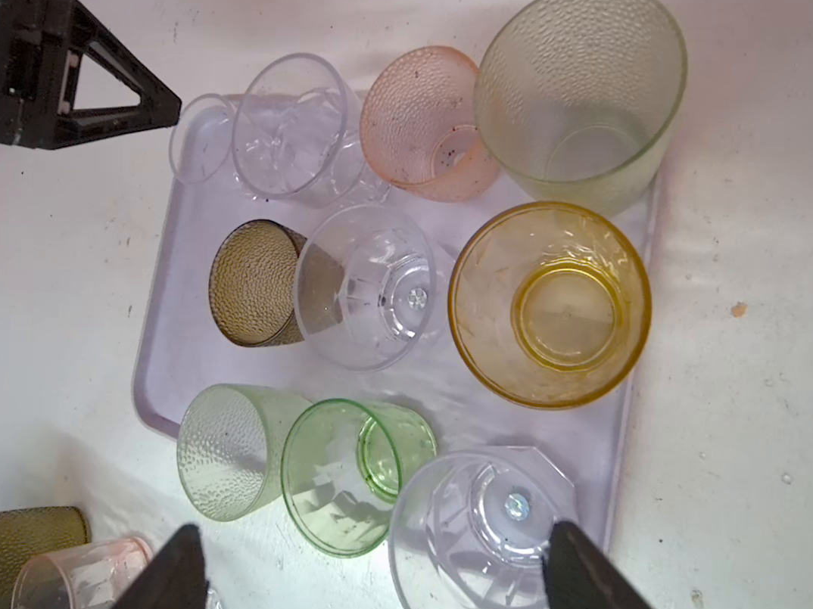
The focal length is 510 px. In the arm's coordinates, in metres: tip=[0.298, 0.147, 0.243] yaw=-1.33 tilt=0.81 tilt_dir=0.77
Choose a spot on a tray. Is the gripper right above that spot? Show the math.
Tray: pixel (187, 355)
Spot straight below the gripper: (547, 434)
Error right in the image ≈ -0.289 m
Error up in the image ≈ 0.048 m
Image right, in the arm's axes = (cos(yaw), sin(yaw)) = (cos(-1.33), sin(-1.33)) = (0.238, -0.971)
Image up, in the arm's axes = (-sin(yaw), cos(yaw)) = (0.971, 0.238)
Move = error right × image right + error up × image up = -0.289 × (0.238, -0.971) + 0.048 × (0.971, 0.238) = (-0.022, 0.292) m
Target = tip + move = (0.298, 0.147) + (-0.022, 0.292) = (0.276, 0.439) m
Length of the move = √((-0.022)² + 0.292²) = 0.293 m
Lined up (within 0.02 m)? 0.293 ≥ 0.02, so no
